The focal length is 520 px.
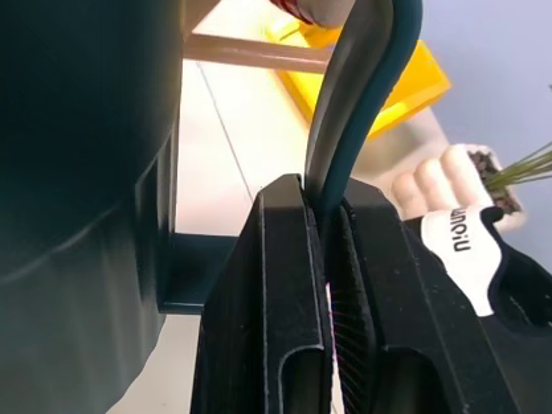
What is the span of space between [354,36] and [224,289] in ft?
0.124

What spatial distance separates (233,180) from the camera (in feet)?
1.213

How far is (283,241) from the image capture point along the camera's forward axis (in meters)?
0.071

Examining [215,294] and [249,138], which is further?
[249,138]

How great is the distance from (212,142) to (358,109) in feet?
1.025

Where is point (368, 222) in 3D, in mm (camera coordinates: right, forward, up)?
(13, 75, -2)

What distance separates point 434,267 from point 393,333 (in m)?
0.014

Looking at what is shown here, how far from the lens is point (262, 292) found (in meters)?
0.065

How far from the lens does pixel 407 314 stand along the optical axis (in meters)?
0.064

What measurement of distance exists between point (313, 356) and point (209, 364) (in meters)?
0.012

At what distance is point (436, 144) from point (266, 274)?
1.863ft

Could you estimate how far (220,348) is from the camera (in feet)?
0.203

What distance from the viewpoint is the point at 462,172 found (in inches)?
17.77

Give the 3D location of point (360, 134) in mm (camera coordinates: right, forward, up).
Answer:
(12, 72, 10)

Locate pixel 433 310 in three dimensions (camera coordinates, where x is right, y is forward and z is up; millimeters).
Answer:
(19, 66, -13)

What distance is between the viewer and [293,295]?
65mm

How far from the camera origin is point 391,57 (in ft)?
0.205

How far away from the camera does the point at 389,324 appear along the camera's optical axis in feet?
0.206
